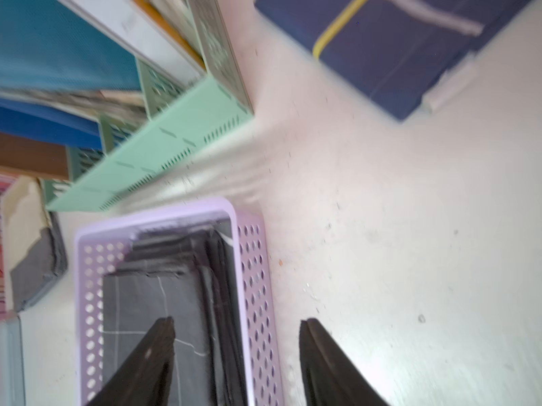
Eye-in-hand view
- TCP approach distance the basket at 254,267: 11.7 centimetres
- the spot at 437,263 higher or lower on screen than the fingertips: higher
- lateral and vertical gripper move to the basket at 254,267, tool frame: right 1.0 centimetres, down 7.0 centimetres
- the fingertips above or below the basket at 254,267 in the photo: below
